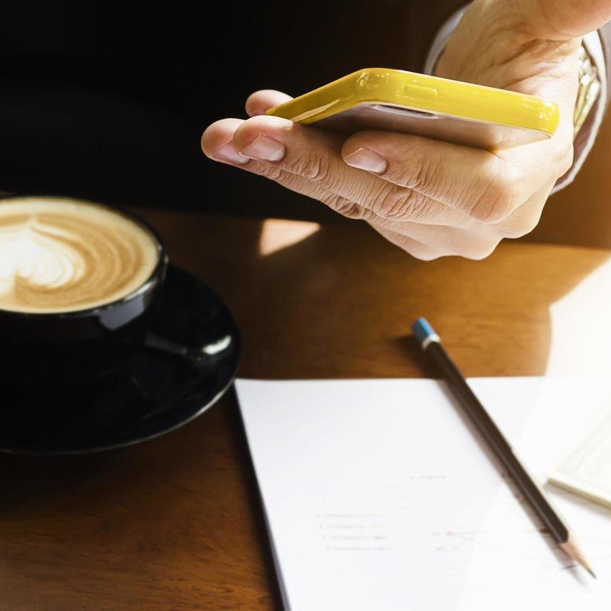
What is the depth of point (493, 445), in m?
0.47
